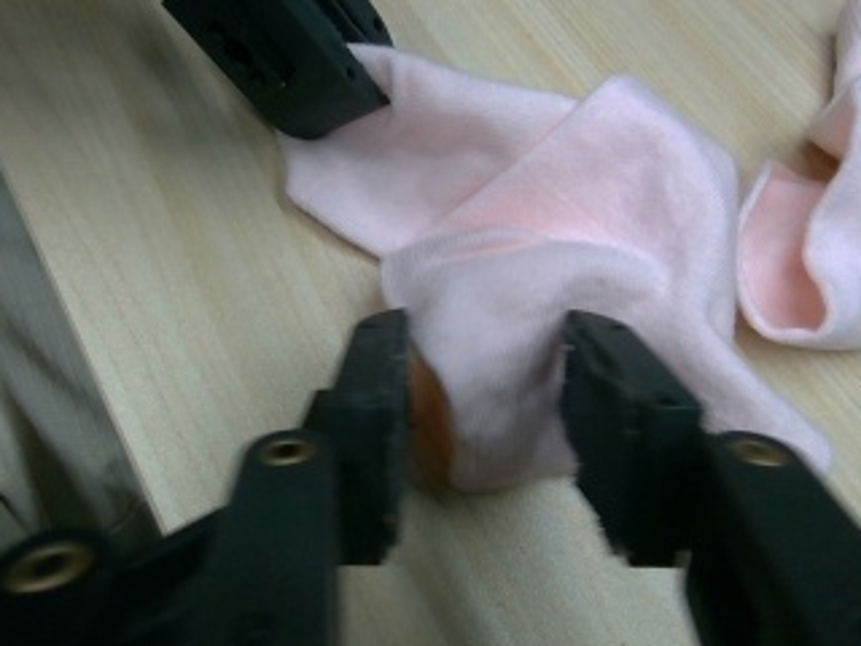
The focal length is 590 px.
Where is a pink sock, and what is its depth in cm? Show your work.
Location: (542, 205)
Edges: (413, 316), (737, 207)
Size in pixels = √((737 - 413)² + (316 - 207)²) = 342 px
Actual size ≈ 5.7 cm
Depth = focal length · actual size / size in pixels = 590 · 5.7 / 342 = 9.8 cm
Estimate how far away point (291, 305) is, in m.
0.119
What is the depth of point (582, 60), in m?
0.163
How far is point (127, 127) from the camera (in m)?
0.128
